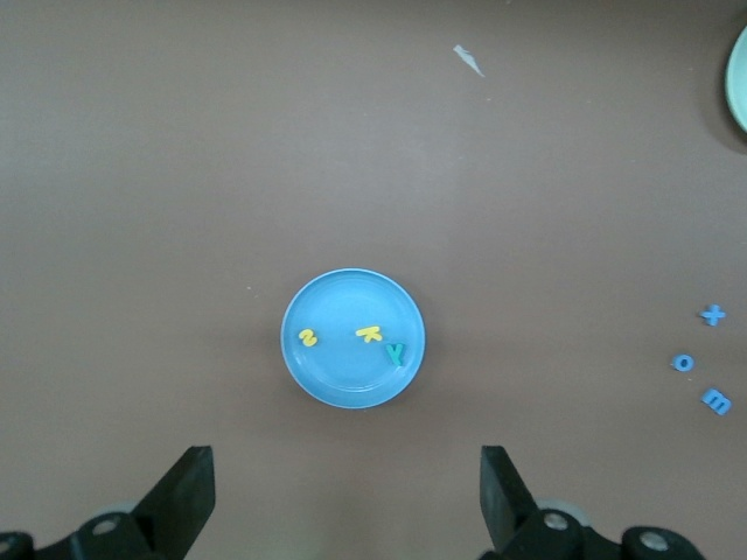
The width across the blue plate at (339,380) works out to 20.0 centimetres.
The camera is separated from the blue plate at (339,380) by 65.3 centimetres.
